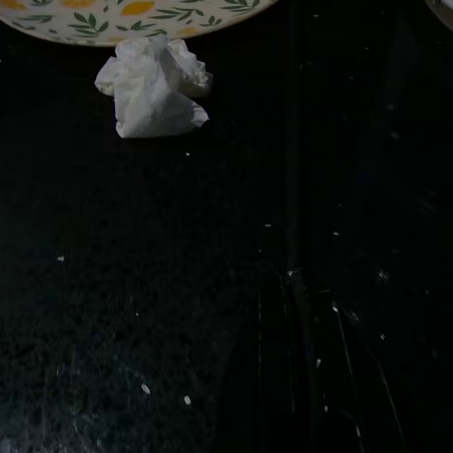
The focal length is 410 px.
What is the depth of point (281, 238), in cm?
12.9
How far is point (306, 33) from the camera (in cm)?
20.5
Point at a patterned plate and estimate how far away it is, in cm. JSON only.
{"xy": [117, 8], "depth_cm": 23.5}
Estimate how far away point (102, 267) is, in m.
0.138
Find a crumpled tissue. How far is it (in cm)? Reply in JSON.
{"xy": [154, 87], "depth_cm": 16.3}
